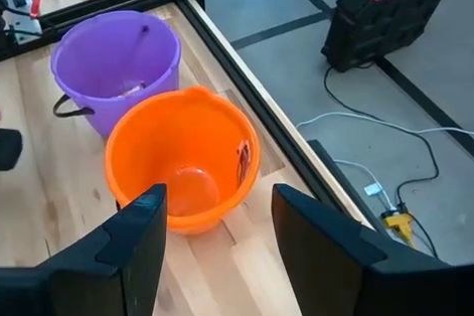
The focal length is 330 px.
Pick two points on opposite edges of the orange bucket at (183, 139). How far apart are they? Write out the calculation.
Physical size ≈ 16.6 cm
Opposite edges: (116, 124), (251, 188)
Size in the image = √((251 - 116)² + (188 - 124)²) = 149 px
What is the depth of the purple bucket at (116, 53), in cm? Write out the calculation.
Physical size ≈ 22.1 cm
Opposite edges: (53, 108), (169, 27)
Size in the image = √((169 - 53)² + (108 - 27)²) = 141 px
Depth = focal length × physical size / size in the image = 330 × 22.1 / 141 = 51.7 cm
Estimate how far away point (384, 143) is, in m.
1.446
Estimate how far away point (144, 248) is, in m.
0.073
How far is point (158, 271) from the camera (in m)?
0.089
